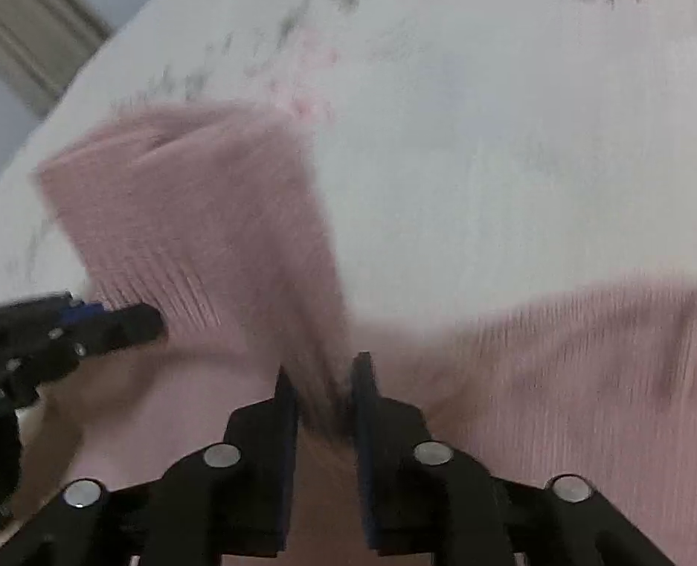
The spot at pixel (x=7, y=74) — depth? approx. 93.7 cm
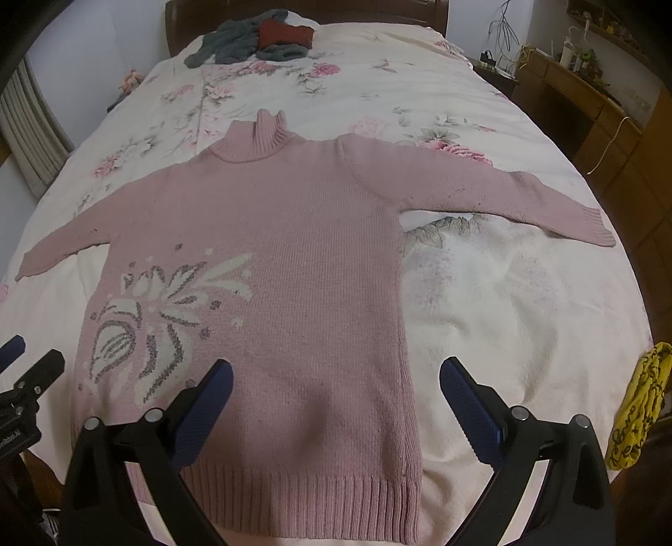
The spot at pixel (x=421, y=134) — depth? approx. 38.9 cm
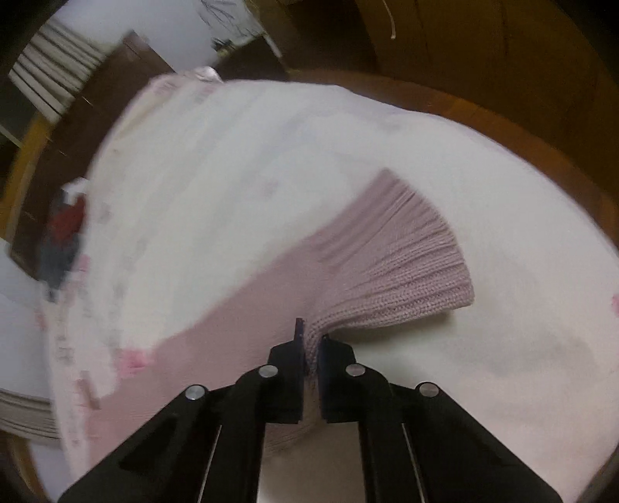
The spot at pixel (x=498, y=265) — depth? approx. 9.4 cm
